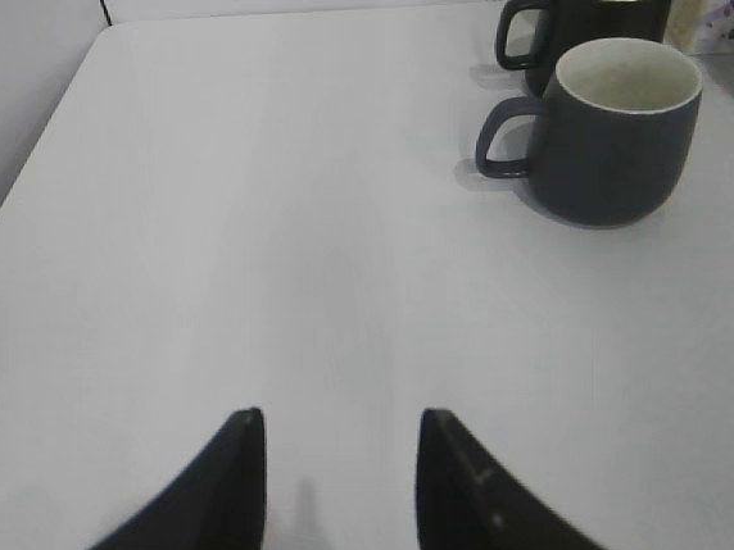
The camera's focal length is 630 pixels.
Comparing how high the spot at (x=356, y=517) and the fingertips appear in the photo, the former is lower.
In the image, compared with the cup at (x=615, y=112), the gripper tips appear lower.
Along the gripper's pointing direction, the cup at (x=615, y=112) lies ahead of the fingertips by 10 inches.
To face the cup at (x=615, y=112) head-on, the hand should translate 6 inches right and 1 inch up.
